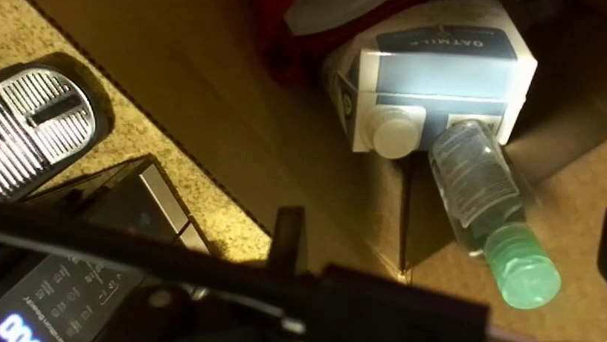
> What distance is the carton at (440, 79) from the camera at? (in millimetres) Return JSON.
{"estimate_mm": 277}
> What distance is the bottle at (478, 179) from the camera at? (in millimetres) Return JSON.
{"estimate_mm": 243}
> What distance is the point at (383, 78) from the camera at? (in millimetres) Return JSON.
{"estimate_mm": 277}
